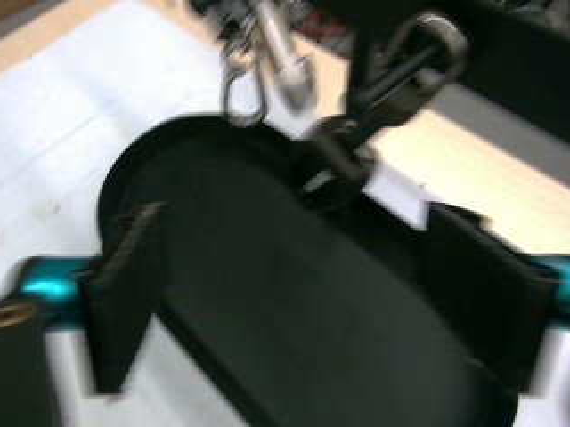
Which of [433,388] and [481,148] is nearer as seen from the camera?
[433,388]

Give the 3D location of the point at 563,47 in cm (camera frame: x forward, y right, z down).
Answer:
(9.5, 6.4, -3.9)

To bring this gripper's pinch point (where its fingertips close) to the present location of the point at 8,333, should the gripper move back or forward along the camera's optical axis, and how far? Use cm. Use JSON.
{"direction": "back", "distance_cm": 5.9}

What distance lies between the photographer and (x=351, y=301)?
0.848 feet

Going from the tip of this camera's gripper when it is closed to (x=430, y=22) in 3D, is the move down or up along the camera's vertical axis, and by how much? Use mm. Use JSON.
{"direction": "up", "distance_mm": 61}

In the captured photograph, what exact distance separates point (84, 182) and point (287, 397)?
0.761 feet

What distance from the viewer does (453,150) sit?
0.339 m

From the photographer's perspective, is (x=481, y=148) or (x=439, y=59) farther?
(x=481, y=148)

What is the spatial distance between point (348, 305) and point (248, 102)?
0.198 m

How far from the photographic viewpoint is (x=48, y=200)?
30.5cm

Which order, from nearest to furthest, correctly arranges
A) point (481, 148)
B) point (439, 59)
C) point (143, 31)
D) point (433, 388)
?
point (439, 59)
point (433, 388)
point (481, 148)
point (143, 31)

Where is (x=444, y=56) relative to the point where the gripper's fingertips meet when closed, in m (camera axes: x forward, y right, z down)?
(0.004, 0.047, -0.052)

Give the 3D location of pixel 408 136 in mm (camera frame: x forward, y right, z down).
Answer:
(346, 107, -67)

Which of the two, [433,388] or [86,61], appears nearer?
[433,388]

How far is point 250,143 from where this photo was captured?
318 mm

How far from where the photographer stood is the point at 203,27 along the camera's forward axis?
0.400 m

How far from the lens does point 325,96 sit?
0.370 meters

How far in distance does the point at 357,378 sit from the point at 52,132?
0.328 metres

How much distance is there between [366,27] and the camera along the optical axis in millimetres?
139

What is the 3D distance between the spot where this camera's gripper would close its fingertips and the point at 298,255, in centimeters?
16.4

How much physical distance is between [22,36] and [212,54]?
0.250 m

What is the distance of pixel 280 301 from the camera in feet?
0.852

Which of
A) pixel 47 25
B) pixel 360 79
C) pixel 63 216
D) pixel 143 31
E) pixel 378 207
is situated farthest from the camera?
pixel 47 25

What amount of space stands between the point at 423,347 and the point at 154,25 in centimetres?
39.7

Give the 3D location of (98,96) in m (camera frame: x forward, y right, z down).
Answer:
(0.359, -0.180, -0.113)

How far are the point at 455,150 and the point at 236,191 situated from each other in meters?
0.188

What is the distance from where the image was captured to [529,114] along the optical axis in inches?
4.32
